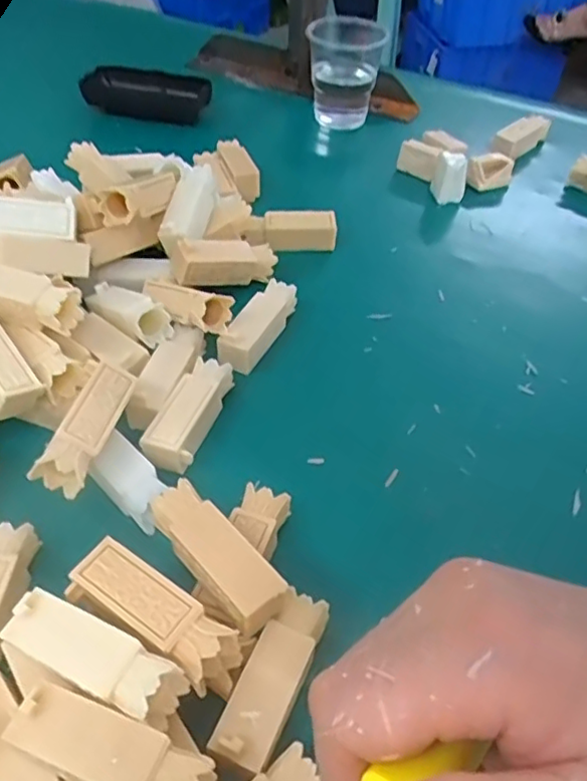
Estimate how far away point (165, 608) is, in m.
0.213
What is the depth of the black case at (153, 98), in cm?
57.2
